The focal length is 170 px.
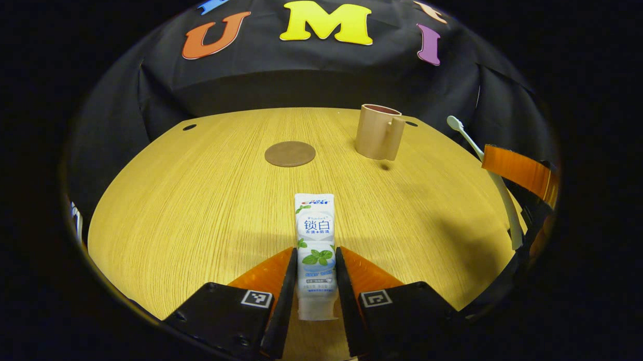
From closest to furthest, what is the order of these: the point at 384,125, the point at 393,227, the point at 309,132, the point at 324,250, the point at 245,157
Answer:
the point at 324,250
the point at 393,227
the point at 384,125
the point at 245,157
the point at 309,132

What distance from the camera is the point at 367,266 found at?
4.12 inches

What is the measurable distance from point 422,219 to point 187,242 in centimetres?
29.9

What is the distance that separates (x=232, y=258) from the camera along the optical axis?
132 millimetres

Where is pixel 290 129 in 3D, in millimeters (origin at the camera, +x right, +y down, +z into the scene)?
(-78, -147, 392)

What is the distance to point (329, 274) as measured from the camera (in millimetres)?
110

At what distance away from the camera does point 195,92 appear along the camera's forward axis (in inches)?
15.48

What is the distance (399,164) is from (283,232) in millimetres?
250

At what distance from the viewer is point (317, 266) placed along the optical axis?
4.52 inches

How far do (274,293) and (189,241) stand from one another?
141mm

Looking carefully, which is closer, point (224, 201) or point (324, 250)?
point (324, 250)

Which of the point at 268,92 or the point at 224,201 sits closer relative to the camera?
the point at 224,201

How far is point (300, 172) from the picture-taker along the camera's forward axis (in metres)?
0.253

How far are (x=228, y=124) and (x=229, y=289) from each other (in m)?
0.498

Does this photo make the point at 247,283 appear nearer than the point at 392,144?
Yes

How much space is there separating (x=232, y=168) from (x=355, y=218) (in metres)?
0.213

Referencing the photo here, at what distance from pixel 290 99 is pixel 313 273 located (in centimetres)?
59.8

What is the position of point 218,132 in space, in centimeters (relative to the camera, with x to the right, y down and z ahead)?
(-28.0, -15.2, 37.1)

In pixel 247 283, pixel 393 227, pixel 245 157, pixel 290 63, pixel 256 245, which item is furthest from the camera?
pixel 290 63

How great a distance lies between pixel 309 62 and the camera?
0.432 metres

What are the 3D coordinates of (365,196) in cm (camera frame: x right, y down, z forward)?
(6.0, 2.5, 22.0)

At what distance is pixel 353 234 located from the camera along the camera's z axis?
0.170 metres

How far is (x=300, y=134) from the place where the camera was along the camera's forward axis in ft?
1.213
